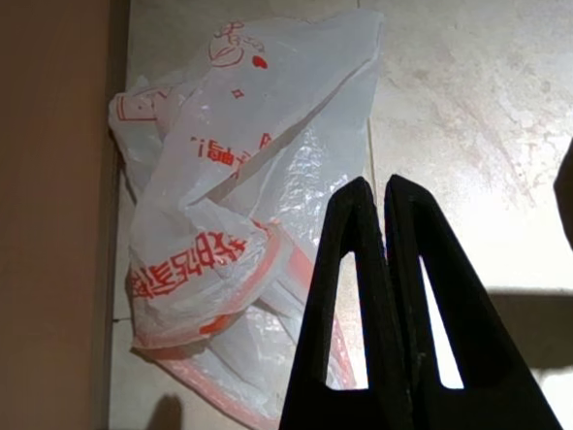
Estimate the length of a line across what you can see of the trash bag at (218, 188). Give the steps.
Actual size ≈ 39.3 cm
Opposite edges: (160, 364), (275, 20)
Apparent size = √((275 − 160)² + (364 − 20)²) = 363 px
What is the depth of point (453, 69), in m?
0.910
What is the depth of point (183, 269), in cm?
51.4
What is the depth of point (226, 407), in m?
0.710
